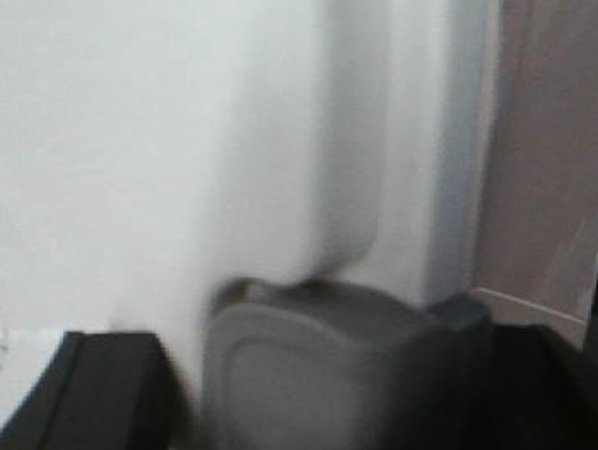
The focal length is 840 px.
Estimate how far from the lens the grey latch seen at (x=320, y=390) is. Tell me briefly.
Roughly 0.088 m.
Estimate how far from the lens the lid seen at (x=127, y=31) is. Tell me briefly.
Roughly 0.095 m.
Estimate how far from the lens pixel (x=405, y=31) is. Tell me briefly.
Roughly 0.082 m.
